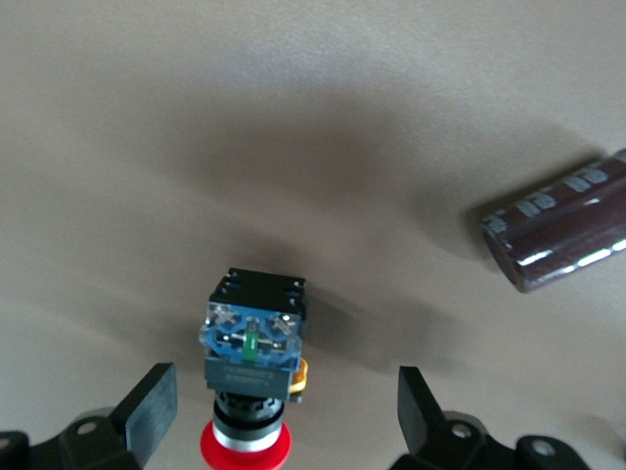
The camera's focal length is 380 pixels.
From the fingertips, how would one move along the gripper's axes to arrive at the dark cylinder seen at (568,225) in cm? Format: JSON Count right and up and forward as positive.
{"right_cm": 9.0, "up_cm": 6.8, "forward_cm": -3.9}

